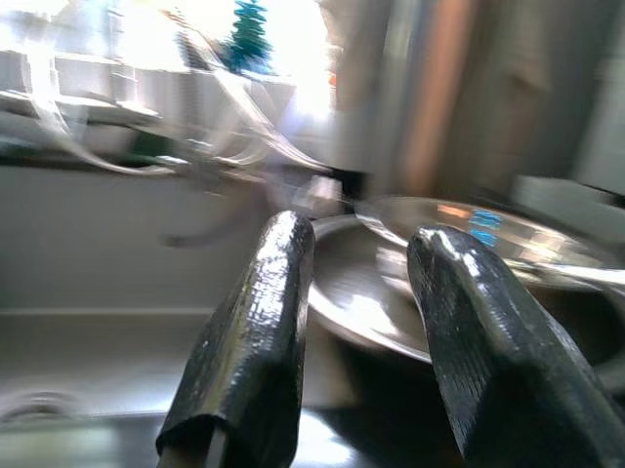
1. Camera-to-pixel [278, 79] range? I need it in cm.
55.3 cm.
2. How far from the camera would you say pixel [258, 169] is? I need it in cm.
47.1 cm.
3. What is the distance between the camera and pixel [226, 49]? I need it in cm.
41.6 cm.
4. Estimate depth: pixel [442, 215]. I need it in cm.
29.7 cm.
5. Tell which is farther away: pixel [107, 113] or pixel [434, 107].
Pixel [107, 113].
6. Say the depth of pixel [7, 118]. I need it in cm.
48.8 cm.
